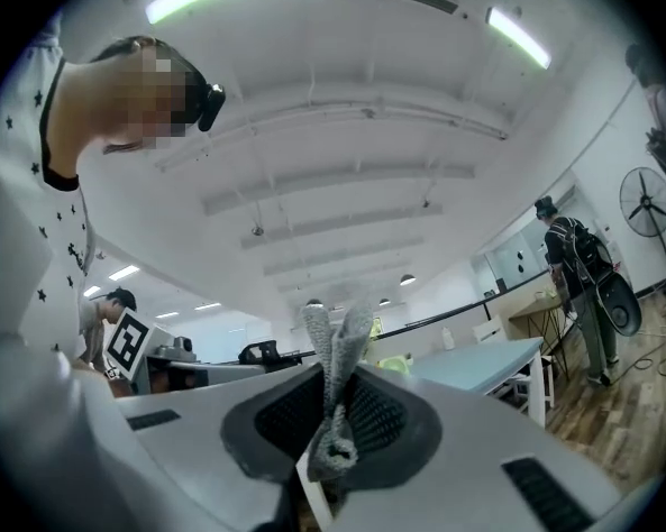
The spot seen at (335, 370) is how far from the camera?
0.3ft

I'm trying to tell which is farther from the camera, the spot at (340, 171) or the spot at (435, 326).
the spot at (340, 171)

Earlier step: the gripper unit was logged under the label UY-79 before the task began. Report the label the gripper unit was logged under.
The gripper unit was logged under the label UY-79.

Which is nearer to the camera, would you say: the spot at (438, 345) or the spot at (325, 161)?
the spot at (438, 345)

How far are the spot at (435, 326) and the spot seen at (335, 370) from each other?
4.9ft

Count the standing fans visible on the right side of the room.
There is one fan on the right side of the room.

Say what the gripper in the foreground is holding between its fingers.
A piece of grey knitted or woven material is between the gripper's fingers.

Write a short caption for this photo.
A gripper holds a piece of grey fabric-like material in a bright white room where several people are working.

